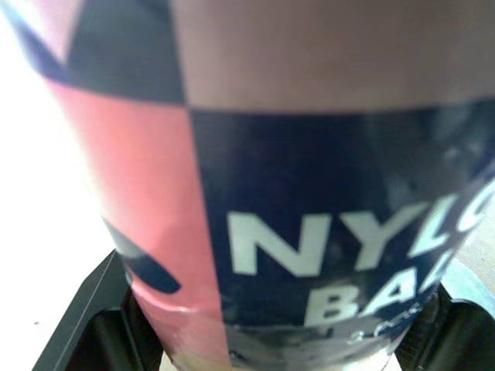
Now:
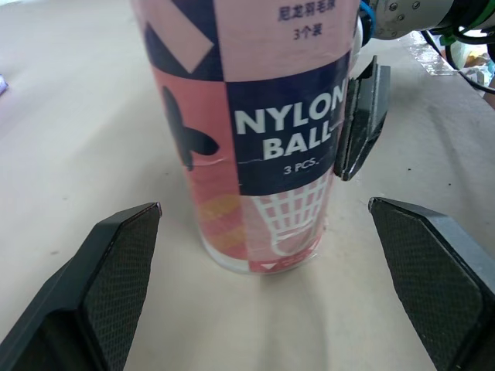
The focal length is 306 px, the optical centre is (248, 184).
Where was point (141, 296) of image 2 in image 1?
on the gripper
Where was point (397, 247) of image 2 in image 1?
on the gripper
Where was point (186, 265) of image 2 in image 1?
out of view
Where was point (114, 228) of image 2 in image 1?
on the gripper
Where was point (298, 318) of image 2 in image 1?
out of view
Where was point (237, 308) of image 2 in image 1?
out of view
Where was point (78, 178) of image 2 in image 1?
out of view
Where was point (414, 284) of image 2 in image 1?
on the gripper
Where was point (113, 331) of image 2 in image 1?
on the gripper
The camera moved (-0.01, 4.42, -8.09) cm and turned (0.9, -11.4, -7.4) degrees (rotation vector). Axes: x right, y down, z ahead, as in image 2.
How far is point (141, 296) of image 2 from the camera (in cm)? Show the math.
Same point in image 1: it moves with the camera, so can't triangulate
Depth ≈ 8.1 cm
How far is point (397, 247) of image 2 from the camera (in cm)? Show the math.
Same point in image 1: it moves with the camera, so can't triangulate
Depth ≈ 8.5 cm
